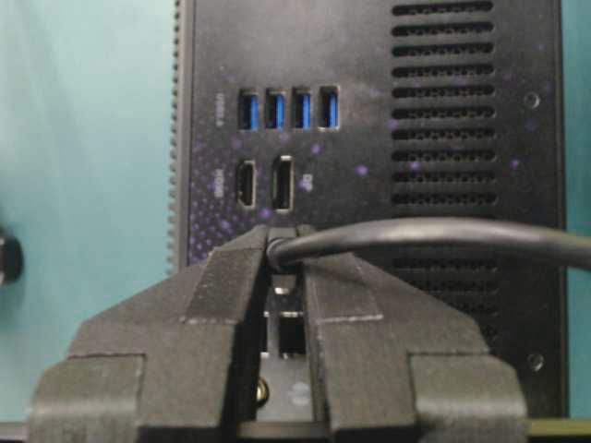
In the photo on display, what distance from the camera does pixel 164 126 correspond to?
0.386 metres

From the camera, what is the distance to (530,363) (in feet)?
0.549

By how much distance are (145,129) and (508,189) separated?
273 millimetres

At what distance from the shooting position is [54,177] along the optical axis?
1.308ft

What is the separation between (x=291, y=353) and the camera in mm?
181

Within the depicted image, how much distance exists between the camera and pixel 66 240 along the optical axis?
15.57 inches

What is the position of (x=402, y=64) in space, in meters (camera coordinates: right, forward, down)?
(0.033, 0.178, -0.049)

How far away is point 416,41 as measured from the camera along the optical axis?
0.177m

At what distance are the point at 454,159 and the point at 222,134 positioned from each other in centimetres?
7.0

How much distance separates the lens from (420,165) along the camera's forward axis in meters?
0.175

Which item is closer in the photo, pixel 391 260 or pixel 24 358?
pixel 391 260

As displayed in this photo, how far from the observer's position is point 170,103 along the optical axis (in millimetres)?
385

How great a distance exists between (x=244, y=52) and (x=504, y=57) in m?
0.077

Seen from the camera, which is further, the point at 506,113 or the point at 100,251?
the point at 100,251

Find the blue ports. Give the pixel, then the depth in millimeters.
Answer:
(278, 110), 186 millimeters

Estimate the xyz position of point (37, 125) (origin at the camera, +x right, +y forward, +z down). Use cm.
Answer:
(-17.1, 40.2, -7.0)

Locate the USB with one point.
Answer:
[287,247]

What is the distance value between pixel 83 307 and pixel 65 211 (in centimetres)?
6.5

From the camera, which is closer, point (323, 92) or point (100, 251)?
point (323, 92)
